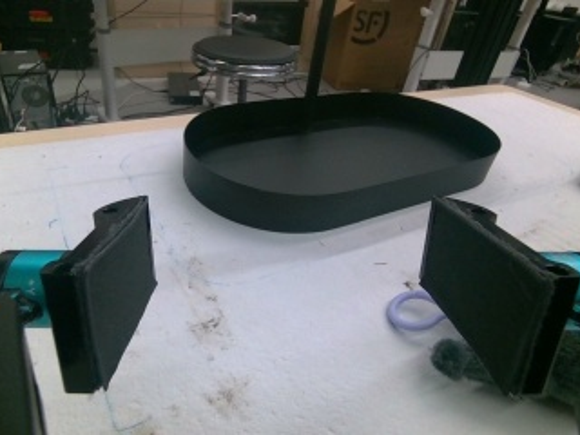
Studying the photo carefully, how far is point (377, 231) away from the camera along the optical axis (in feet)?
0.898

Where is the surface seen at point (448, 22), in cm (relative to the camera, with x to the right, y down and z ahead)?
(91.6, -113.4, 236.3)

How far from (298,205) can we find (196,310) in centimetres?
9.2

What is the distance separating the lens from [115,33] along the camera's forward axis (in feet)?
4.821

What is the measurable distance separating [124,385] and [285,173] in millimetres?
205

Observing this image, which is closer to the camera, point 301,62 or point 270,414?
point 270,414

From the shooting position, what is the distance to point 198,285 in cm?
20.7

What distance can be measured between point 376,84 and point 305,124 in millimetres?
2344

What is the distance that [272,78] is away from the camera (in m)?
1.064

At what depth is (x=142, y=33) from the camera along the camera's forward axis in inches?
59.77

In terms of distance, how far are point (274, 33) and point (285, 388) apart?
2659 millimetres

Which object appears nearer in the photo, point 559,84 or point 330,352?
point 330,352

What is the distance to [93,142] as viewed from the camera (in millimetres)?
320

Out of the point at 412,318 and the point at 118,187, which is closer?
the point at 412,318

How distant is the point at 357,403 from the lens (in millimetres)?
169

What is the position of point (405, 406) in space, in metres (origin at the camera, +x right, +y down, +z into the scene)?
(0.048, 0.080, 0.171)

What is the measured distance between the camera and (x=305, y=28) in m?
2.558
